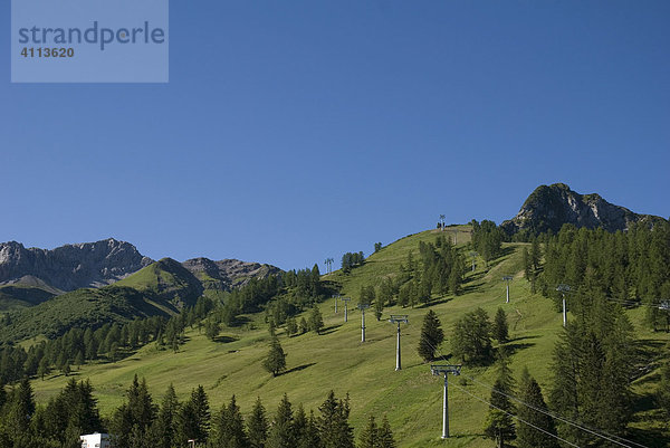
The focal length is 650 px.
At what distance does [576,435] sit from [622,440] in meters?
4.95

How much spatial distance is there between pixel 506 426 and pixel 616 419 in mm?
12740

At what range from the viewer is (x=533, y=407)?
77.6 m

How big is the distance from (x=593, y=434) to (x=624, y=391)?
6798mm

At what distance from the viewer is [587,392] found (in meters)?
79.4

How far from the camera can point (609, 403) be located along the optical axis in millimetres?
75812

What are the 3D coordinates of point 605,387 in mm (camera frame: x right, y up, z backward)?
(32523, -19581, -77625)

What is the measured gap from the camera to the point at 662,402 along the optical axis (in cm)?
7956

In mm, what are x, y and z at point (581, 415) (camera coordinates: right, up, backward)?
(29620, -22970, -77750)

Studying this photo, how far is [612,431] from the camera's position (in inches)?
2940

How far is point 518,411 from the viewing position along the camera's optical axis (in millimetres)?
78438

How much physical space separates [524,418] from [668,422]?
688 inches

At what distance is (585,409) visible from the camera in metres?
78.5

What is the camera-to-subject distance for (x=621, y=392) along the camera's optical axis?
251 feet

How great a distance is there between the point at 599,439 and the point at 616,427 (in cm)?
250

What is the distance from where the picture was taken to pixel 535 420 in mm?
76625

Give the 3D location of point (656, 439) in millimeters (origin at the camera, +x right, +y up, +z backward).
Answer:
(37285, -25029, -75062)
